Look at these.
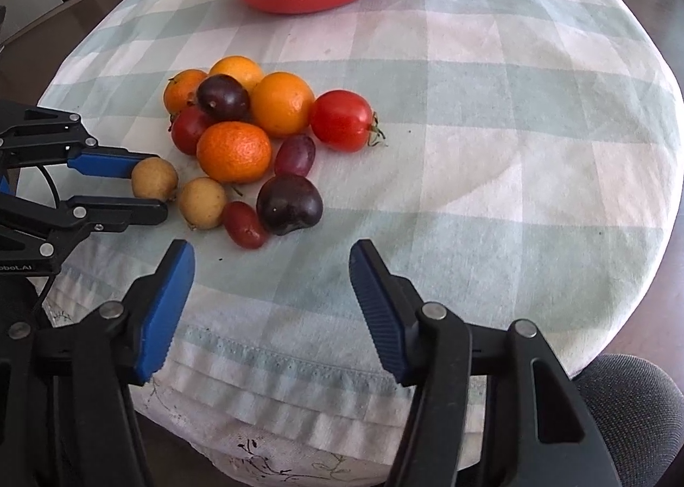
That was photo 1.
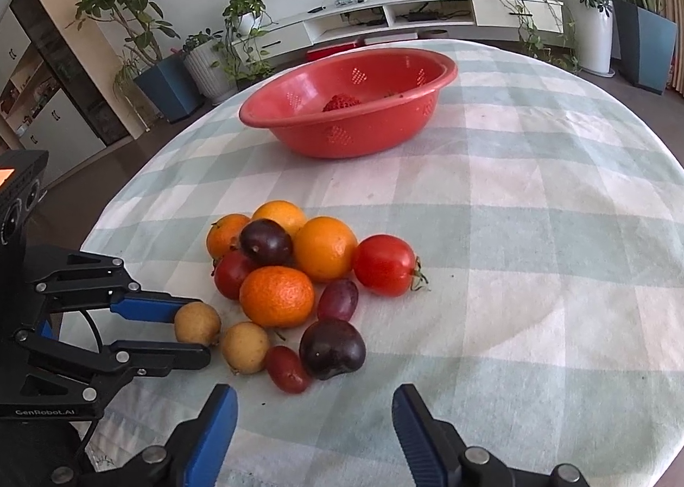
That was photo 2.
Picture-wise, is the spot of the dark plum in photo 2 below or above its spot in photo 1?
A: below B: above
A
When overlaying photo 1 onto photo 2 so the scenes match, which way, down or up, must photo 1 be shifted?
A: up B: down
B
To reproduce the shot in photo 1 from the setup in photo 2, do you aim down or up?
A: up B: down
B
